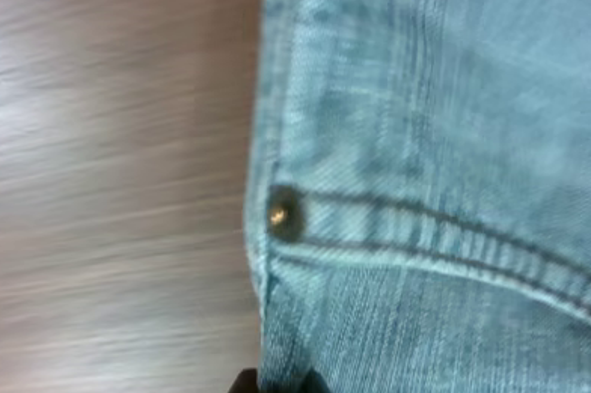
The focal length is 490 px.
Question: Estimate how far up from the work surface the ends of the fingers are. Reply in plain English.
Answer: The tool tip's height over the work surface is 0.047 metres.

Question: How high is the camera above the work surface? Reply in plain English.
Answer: The lens's height over the work surface is 0.124 metres.

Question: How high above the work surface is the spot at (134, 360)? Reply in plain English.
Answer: Relative to the work surface, the height of the spot at (134, 360) is 0.000 metres.

